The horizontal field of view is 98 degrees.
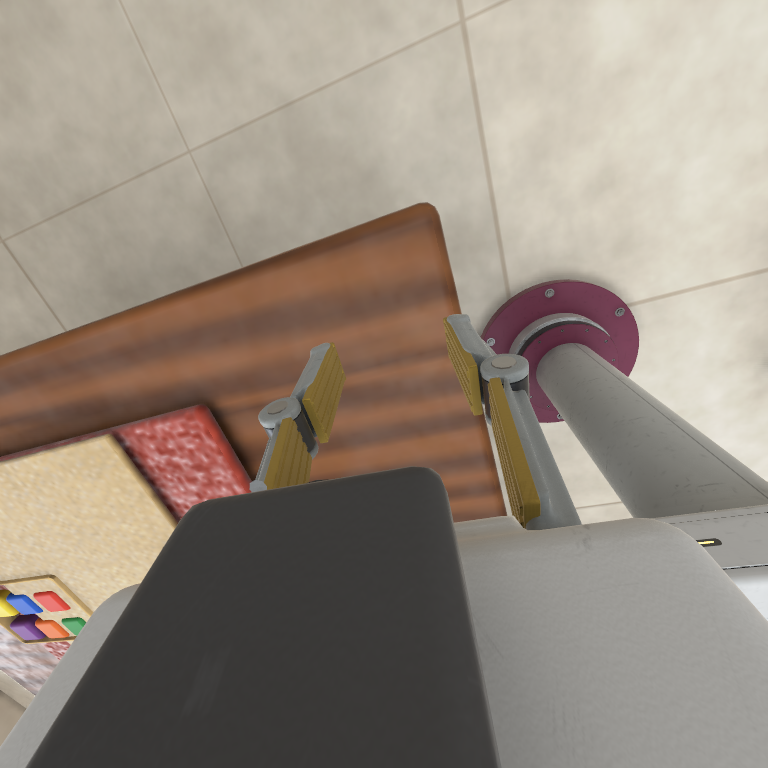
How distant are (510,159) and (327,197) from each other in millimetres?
518

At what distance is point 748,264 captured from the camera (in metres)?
0.94

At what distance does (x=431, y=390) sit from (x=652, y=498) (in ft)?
1.33

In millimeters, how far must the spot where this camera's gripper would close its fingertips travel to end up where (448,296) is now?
170

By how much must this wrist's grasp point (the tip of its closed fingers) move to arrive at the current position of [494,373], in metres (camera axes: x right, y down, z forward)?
(0.035, 0.007, -0.054)

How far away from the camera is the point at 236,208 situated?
40.56 inches

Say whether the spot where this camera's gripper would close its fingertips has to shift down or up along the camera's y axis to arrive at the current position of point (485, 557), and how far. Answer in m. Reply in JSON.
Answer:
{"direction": "down", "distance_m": 0.035}

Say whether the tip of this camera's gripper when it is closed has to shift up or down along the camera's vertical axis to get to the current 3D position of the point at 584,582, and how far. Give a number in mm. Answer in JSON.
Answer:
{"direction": "down", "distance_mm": 35}

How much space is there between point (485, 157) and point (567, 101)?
0.22 metres

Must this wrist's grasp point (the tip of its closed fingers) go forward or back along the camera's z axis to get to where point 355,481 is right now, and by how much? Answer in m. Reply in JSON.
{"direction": "back", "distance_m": 0.136}

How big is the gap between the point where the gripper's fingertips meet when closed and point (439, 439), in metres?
0.23

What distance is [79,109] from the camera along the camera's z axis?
37.99 inches

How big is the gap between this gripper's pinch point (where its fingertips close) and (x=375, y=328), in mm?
169

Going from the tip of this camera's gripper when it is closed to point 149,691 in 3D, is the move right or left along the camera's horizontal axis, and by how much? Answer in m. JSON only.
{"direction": "left", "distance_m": 0.021}

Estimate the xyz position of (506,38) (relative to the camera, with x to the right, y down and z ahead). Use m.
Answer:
(0.293, -0.827, 0.800)

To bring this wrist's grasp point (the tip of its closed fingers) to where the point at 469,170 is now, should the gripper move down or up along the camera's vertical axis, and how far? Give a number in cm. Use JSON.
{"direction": "up", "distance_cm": 57.8}

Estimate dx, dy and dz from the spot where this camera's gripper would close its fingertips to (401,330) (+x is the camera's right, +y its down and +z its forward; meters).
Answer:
(0.013, -0.043, 0.160)

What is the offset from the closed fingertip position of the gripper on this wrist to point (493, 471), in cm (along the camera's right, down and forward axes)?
(12.6, 11.5, 22.6)

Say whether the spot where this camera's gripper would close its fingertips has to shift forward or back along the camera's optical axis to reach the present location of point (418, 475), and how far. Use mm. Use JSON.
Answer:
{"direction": "back", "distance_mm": 137}

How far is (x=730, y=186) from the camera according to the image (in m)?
0.87
